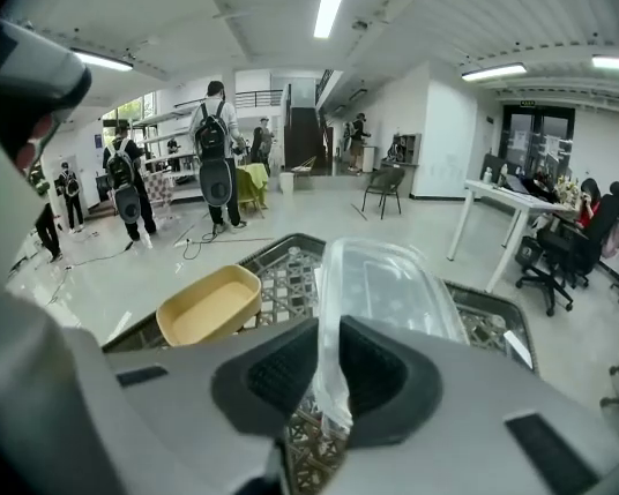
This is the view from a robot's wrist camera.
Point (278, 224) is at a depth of 2.19 metres.
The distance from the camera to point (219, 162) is 1.56 metres.
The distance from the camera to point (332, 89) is 3.65 metres.
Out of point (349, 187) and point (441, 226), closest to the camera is point (441, 226).
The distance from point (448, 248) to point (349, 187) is 2.79 metres.
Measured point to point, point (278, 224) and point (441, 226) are 2.22 metres apart.
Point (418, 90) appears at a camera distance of 2.16 metres.
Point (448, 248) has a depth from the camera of 1.53 metres.
